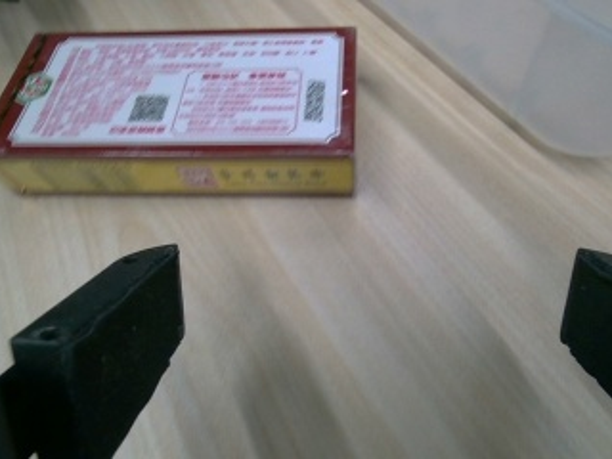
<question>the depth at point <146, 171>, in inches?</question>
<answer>approx. 5.2 in</answer>
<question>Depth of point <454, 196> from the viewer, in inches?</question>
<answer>approx. 5.4 in</answer>
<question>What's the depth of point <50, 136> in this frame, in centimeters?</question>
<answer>approx. 13.4 cm</answer>
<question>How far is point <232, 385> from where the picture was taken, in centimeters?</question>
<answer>approx. 11.5 cm</answer>
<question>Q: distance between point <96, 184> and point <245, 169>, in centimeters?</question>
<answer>approx. 5.3 cm</answer>
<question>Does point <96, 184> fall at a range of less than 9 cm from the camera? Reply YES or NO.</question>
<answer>NO</answer>
